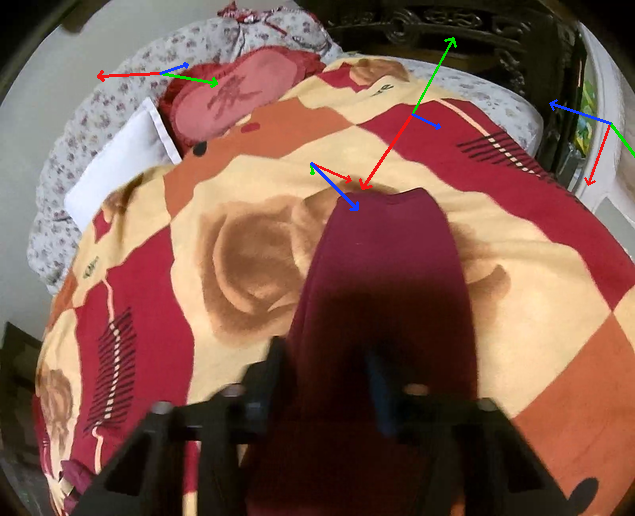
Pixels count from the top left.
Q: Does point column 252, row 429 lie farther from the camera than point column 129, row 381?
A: no
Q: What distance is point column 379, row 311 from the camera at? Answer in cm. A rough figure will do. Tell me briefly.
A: Looks like 13 cm.
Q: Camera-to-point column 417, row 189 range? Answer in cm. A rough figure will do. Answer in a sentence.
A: I'd estimate 17 cm.
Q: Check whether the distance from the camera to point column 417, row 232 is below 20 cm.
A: yes
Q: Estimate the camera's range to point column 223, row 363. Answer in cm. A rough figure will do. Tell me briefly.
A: Approximately 14 cm.
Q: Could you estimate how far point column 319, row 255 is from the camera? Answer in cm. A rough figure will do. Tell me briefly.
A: 15 cm.
